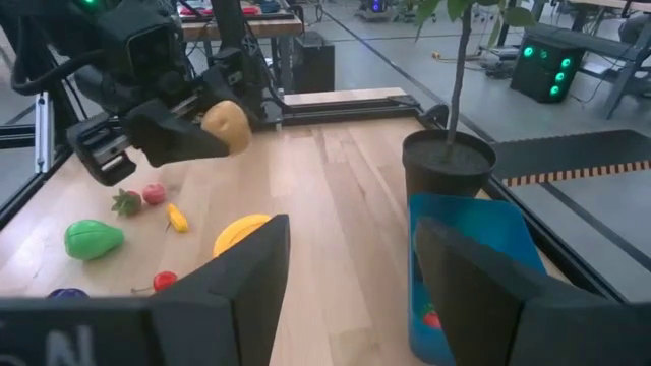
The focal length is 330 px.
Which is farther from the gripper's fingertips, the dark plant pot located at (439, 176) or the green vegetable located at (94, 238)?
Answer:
the green vegetable
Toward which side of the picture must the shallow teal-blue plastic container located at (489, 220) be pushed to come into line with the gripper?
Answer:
left
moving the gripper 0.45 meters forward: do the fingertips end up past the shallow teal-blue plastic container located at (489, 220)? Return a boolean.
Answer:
true
